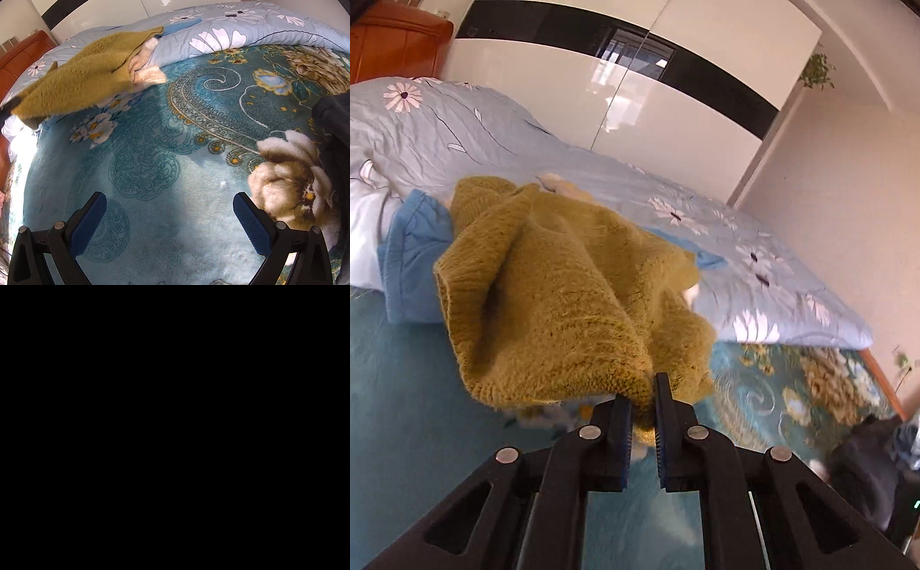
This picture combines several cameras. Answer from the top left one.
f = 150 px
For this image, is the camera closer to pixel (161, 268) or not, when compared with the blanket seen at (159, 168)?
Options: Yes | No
Yes

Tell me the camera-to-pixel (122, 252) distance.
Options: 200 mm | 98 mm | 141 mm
141 mm

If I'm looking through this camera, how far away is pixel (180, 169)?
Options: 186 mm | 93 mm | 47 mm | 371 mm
186 mm

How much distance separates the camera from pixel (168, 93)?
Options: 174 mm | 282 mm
282 mm

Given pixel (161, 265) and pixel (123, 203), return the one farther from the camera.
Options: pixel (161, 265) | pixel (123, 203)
pixel (123, 203)

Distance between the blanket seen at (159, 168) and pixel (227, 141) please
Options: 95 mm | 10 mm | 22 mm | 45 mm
95 mm

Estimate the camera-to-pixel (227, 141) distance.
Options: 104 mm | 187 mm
187 mm

